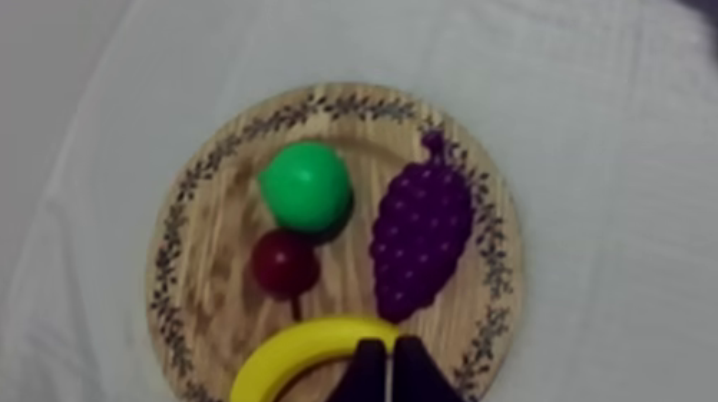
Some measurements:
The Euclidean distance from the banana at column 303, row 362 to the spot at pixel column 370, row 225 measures 12.1 centimetres.
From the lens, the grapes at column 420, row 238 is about 39.4 centimetres away.
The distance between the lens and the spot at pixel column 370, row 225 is 44.5 centimetres.
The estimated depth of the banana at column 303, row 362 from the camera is 40.5 centimetres.
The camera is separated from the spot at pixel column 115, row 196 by 54.5 centimetres.
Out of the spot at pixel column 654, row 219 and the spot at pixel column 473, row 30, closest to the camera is the spot at pixel column 654, row 219.
